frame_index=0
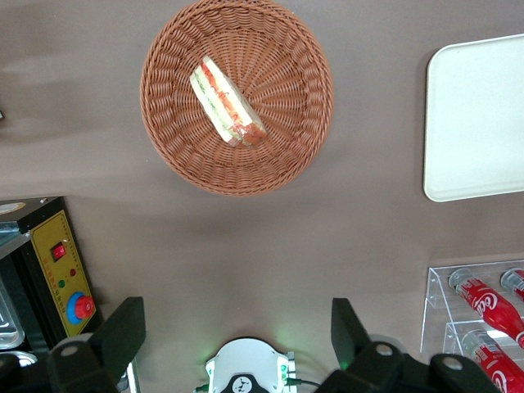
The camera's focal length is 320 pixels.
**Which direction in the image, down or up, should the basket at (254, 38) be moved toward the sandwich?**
down

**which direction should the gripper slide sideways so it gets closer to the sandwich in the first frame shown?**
left

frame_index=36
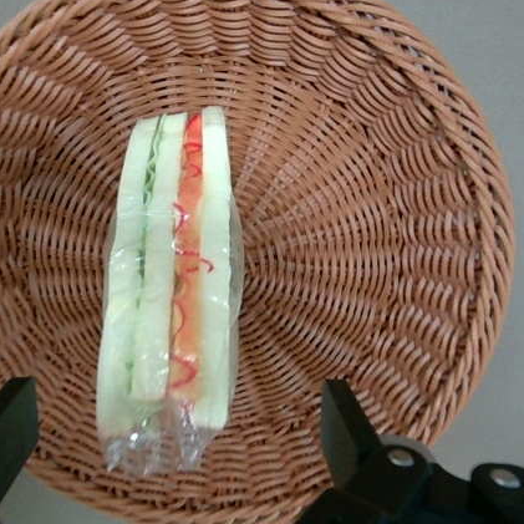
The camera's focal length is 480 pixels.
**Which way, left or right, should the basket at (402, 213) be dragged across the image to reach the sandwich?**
left

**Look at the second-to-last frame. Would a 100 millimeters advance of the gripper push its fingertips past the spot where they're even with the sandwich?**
no

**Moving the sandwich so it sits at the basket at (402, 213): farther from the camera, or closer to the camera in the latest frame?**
farther

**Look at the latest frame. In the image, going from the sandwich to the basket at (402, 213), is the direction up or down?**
up

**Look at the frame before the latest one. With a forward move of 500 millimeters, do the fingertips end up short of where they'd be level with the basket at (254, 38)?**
no

